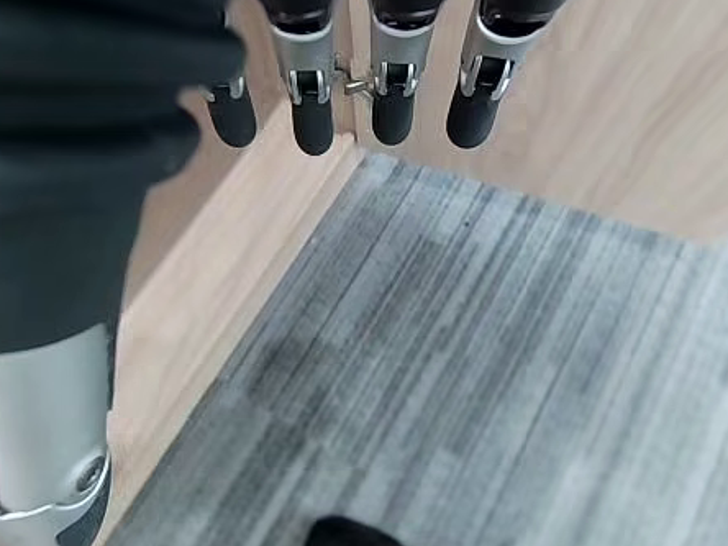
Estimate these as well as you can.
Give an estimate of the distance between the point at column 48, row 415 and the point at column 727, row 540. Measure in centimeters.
69.8 cm.
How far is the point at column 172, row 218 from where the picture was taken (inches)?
23.3 in.
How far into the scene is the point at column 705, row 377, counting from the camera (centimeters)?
62.6 cm.
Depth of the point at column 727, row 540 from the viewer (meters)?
0.577 m.
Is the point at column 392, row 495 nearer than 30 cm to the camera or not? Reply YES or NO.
NO.
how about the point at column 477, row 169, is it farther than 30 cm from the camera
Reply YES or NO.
YES.
